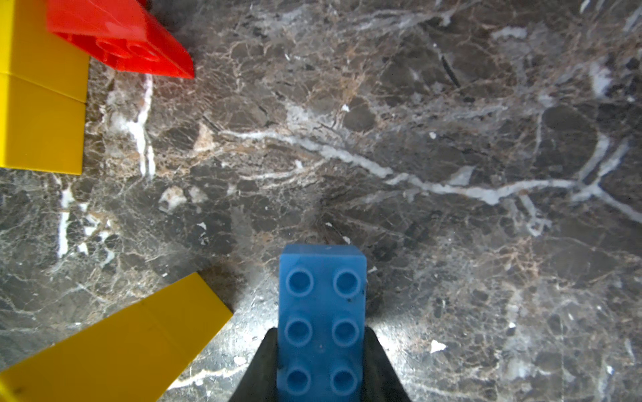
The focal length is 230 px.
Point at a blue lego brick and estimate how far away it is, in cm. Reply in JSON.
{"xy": [322, 272], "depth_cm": 7.7}
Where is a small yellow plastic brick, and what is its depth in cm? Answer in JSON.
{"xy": [121, 362], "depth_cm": 7.3}
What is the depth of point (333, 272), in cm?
7.7
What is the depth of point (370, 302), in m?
0.122
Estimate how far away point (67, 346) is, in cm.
6.6
